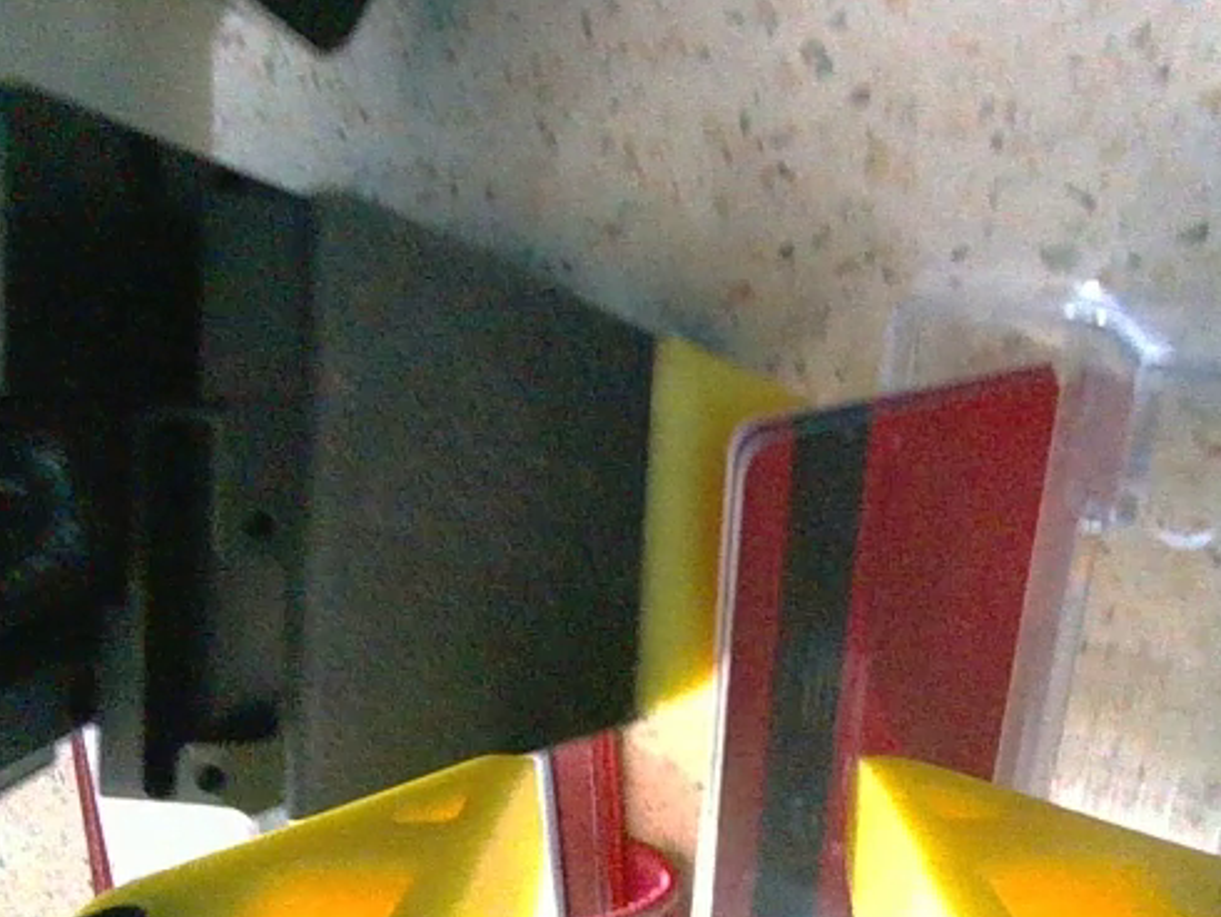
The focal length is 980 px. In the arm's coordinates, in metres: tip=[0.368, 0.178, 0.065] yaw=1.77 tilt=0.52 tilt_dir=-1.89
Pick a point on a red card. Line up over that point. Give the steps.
Red card: pixel (898, 584)
Where the gripper would land: (858, 608)
Offset right in the image ≈ 0.015 m
Offset up in the image ≈ 0.019 m
Image right, in the arm's axes = (cos(yaw), sin(yaw)) = (cos(1.77), sin(1.77)) = (-0.198, 0.980)
Image up, in the arm's axes = (-sin(yaw), cos(yaw)) = (-0.980, -0.198)
Move = offset right · image right + offset up · image up = 0.015 · (-0.198, 0.980) + 0.019 · (-0.980, -0.198) = (-0.022, 0.011) m
Target = tip + move = (0.368, 0.178) + (-0.022, 0.011) = (0.346, 0.189) m
Length of the move = √((-0.022)² + 0.011²) = 0.025 m
Lined up before moving (within 0.02 m)? 0.025 ≥ 0.02, so no
